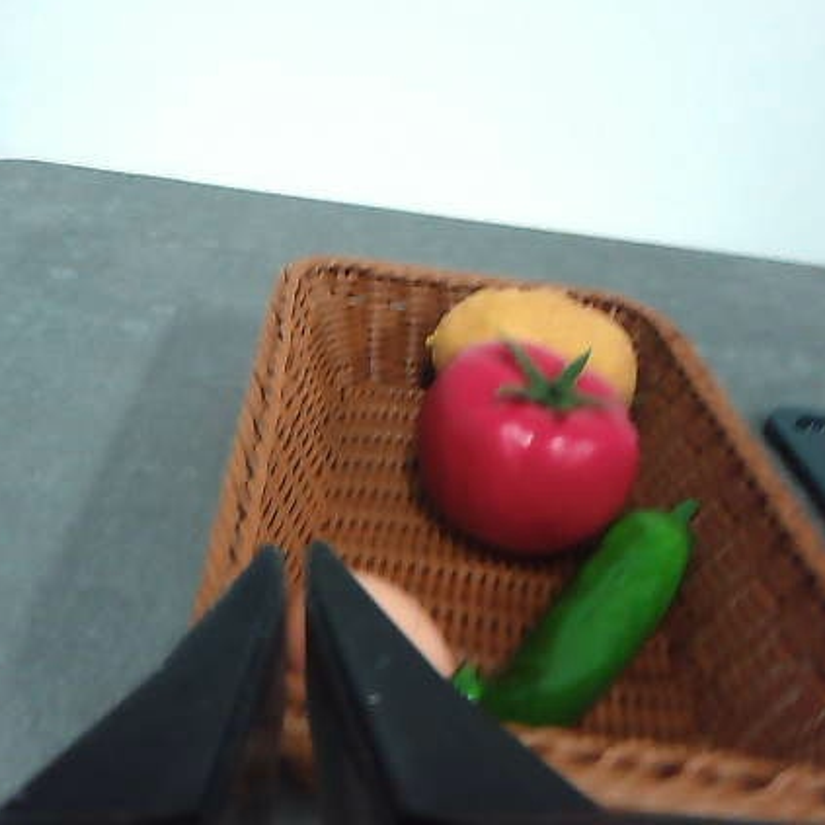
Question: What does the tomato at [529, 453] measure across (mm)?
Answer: I'd say 83 mm.

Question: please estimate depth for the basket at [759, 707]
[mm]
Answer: The basket at [759, 707] sits about 276 mm away.

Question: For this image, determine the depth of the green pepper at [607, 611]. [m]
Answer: The camera is 0.291 m from the green pepper at [607, 611].

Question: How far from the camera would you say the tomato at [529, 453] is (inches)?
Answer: Its depth is about 12.5 in.

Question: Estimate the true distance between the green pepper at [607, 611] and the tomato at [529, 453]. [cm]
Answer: Around 5.9 cm, point to point.

